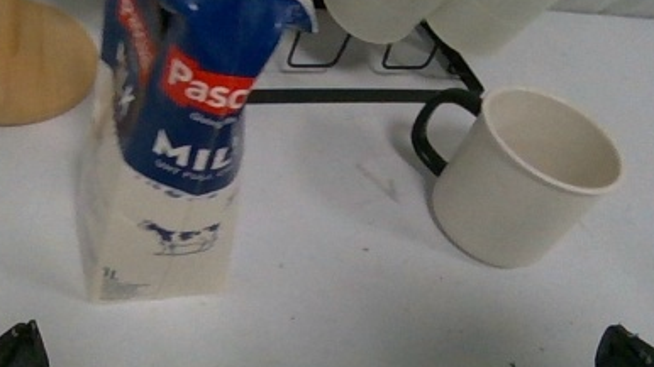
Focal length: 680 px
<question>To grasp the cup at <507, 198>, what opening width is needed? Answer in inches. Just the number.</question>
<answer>4.6</answer>
